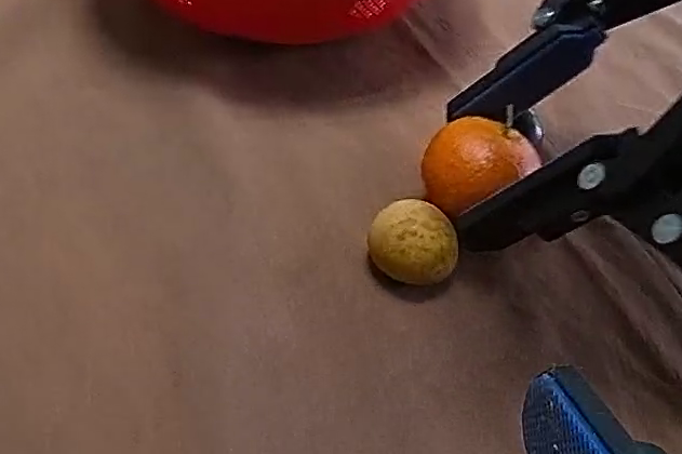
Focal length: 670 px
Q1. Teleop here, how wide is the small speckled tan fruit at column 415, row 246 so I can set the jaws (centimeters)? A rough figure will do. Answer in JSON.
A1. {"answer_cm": 3}

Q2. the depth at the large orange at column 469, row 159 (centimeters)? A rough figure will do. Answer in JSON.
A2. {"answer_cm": 19}

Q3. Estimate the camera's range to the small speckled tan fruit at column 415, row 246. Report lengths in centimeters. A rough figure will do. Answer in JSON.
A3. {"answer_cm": 19}

